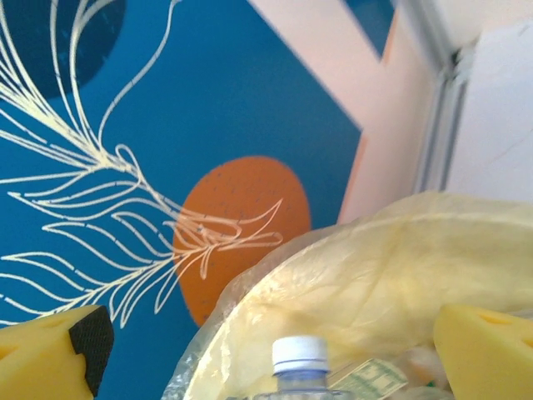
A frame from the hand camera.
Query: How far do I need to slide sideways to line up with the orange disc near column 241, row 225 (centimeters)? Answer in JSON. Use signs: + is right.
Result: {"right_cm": -2.4}
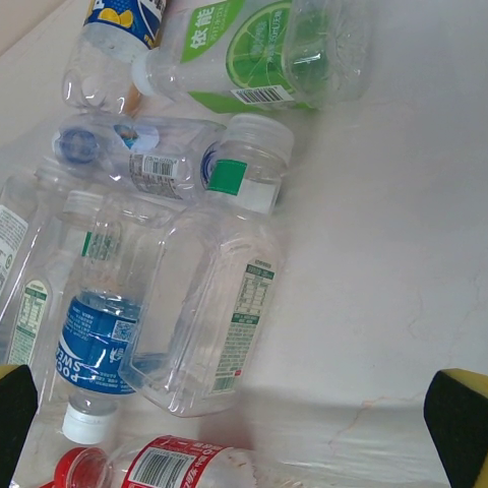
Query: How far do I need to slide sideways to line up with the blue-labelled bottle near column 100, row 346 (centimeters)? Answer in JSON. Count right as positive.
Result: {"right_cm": -7.6}
